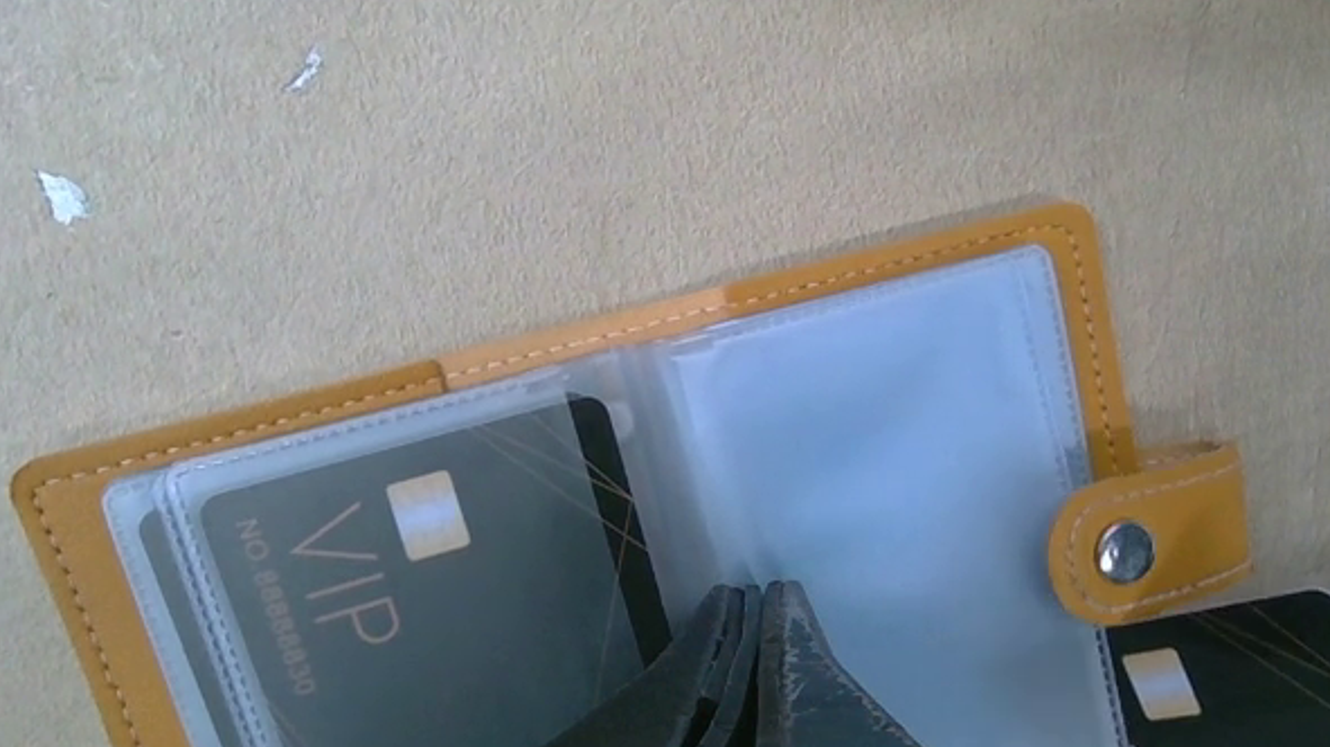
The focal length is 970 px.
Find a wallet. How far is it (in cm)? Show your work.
Pixel: (376, 568)
Edge pixels: (112, 743), (1239, 462)
Span in pixels = √((1239 - 112)² + (743 - 462)²) = 1162 px
True span ≈ 17.3 cm
Distance = focal length × true span / span in pixels = 970 × 17.3 / 1162 = 14.4 cm
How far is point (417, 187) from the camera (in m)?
0.138
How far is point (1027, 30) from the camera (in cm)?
15.0
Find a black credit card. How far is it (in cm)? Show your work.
Pixel: (448, 615)
Edge pixels: (250, 659), (644, 549)
Span in pixels = √((644 - 250)² + (659 - 549)²) = 409 px
True span ≈ 6.0 cm
Distance = focal length × true span / span in pixels = 970 × 6.0 / 409 = 14.2 cm
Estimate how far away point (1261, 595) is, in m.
0.171
